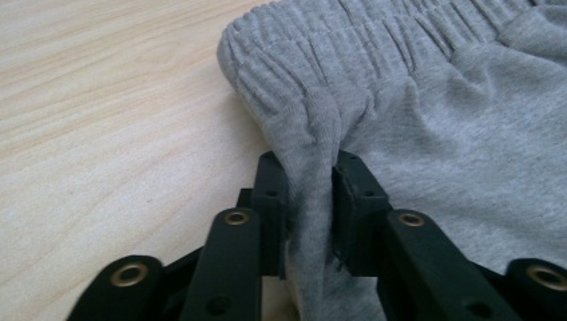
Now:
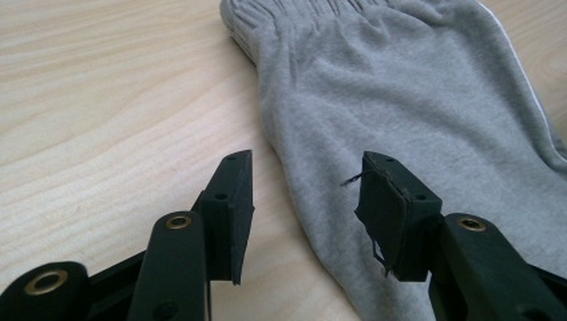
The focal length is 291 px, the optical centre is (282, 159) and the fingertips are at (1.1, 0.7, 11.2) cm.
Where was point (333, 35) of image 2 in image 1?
[400, 110]
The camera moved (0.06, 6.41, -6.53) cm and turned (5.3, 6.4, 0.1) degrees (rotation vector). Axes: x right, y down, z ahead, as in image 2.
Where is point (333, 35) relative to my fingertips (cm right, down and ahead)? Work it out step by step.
In image 1: (400, 110)
Lens distortion: small
With the camera's turn undone = (400, 110) rotated by (-5.3, -6.4, -0.1) degrees = (363, 138)
Parallax in y = 138 - 35 = 103 px
Pixels from centre = 138 - 159 = -21 px
Depth = (focal length * move down - pixels from centre * move ahead) / parallax = (291 * 6.41 - (-21) * (-6.53)) / 103 = (1865.31 - 137.13) / 103 = 1728.18 / 103 = 16.8 cm
Right of the camera = (x - centre x) * depth / focal length = (333 - 282) * 16.8 / 291 = 2.9 cm
Down from the camera = (y - centre y) * depth / focal length = (35 - 159) * 16.8 / 291 = -7.2 cm
From the fingertips = (right, down, depth) - fingertips = (2.9, -7.2, 16.8) - (1.1, 0.7, 11.2) = (1.8, -7.9, 5.6) cm
If I closed now, would that point be between the fingertips? no
